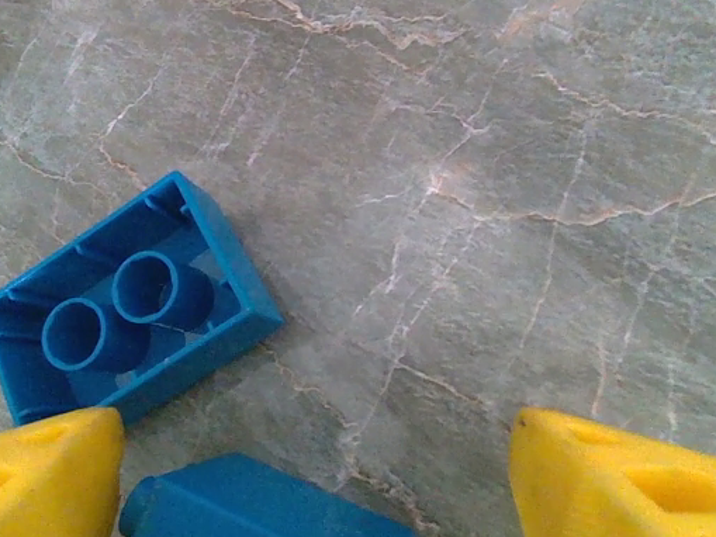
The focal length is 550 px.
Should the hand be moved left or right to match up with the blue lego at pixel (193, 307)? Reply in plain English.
The blue lego at pixel (193, 307) lies to the gripper's left.

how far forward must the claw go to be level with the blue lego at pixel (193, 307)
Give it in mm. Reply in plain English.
The remaining forward travel before the fingers are even with the blue lego at pixel (193, 307) is 19 mm.

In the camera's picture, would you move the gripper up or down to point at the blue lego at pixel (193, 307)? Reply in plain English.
To aim directly at the blue lego at pixel (193, 307), the end effector must shift, in its own camera frame, up.

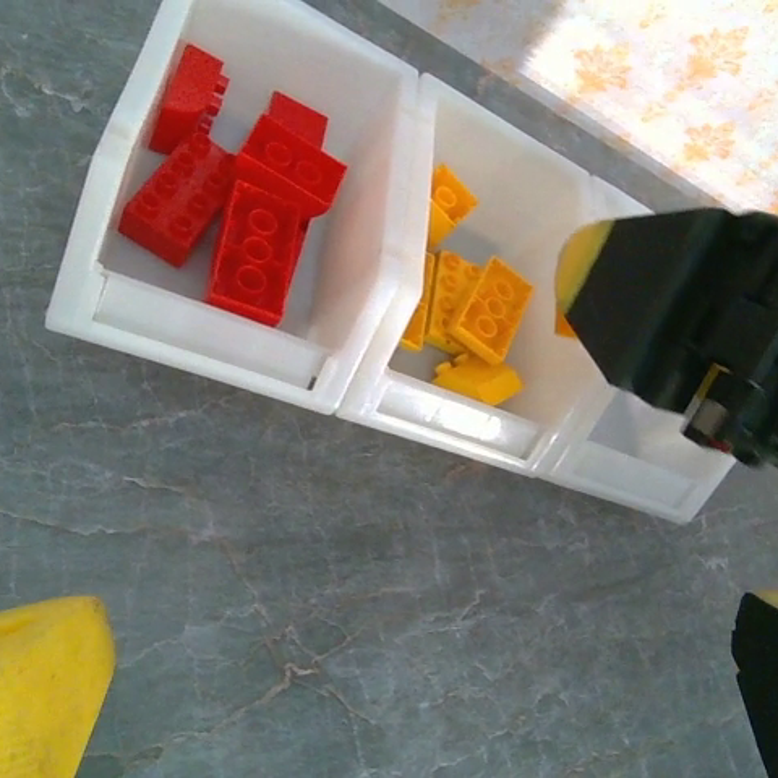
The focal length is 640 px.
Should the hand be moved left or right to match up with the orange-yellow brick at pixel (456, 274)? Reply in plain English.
The orange-yellow brick at pixel (456, 274) lies to the gripper's right.

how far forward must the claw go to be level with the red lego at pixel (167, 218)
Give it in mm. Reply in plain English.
The remaining forward travel before the fingers are even with the red lego at pixel (167, 218) is 220 mm.

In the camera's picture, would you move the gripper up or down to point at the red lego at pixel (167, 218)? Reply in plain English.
To aim directly at the red lego at pixel (167, 218), the end effector must shift, in its own camera frame, up.

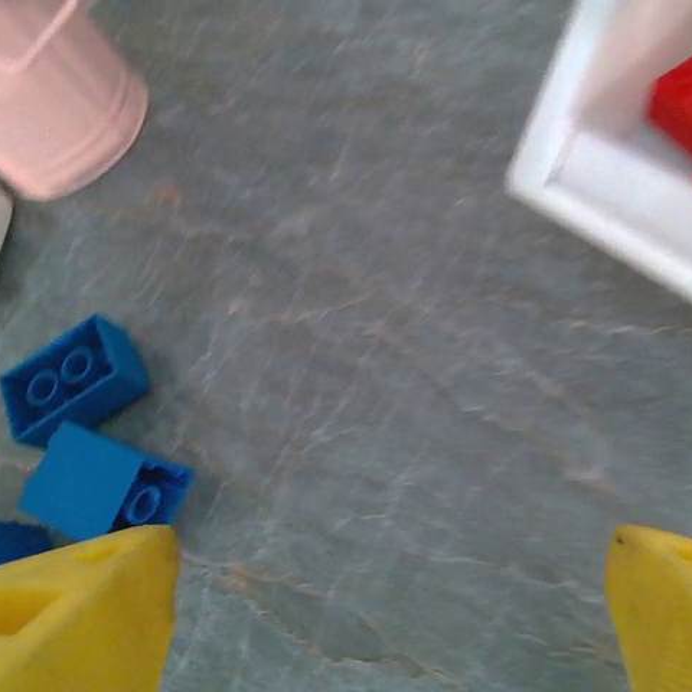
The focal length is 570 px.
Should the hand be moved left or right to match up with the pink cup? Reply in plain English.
The pink cup lies to the gripper's left.

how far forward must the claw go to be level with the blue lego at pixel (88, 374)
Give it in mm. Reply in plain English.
The remaining forward travel before the fingers are even with the blue lego at pixel (88, 374) is 119 mm.

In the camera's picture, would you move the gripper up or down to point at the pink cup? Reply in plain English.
To aim directly at the pink cup, the end effector must shift, in its own camera frame, up.

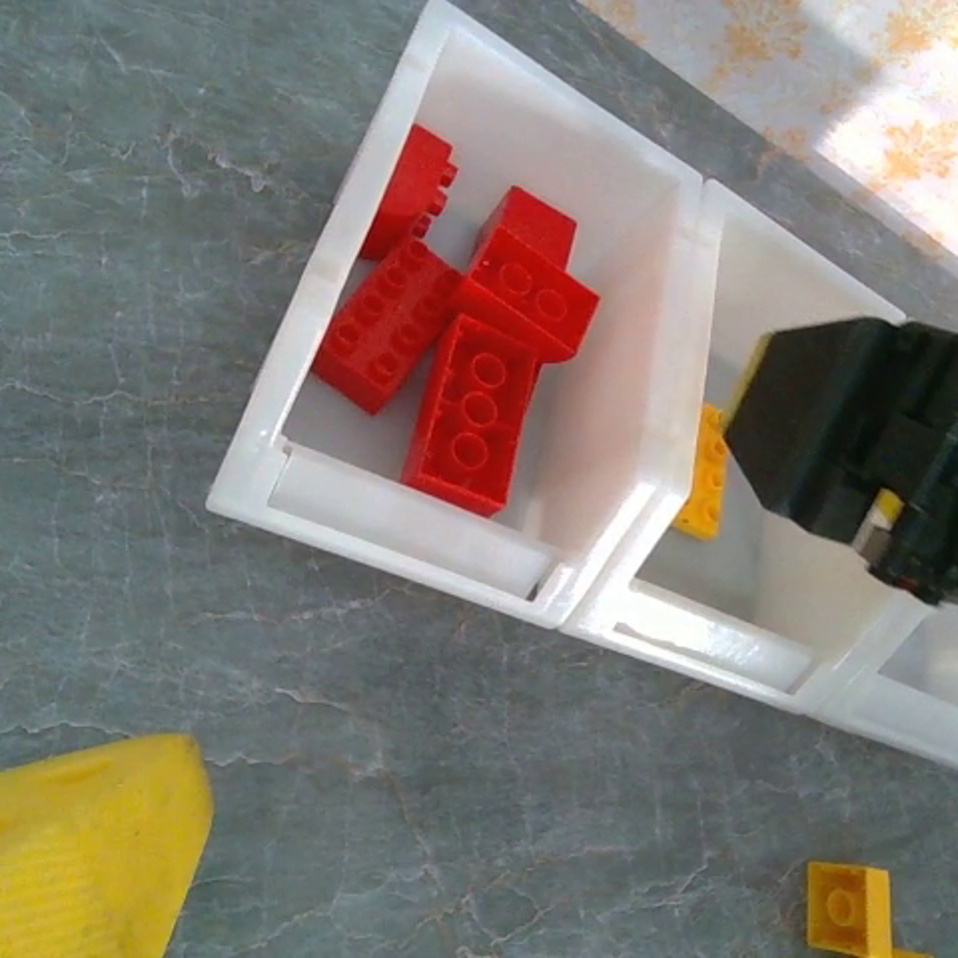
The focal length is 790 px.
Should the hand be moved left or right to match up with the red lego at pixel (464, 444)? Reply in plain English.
The red lego at pixel (464, 444) lies to the gripper's left.

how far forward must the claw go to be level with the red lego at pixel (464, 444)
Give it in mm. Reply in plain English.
The remaining forward travel before the fingers are even with the red lego at pixel (464, 444) is 170 mm.

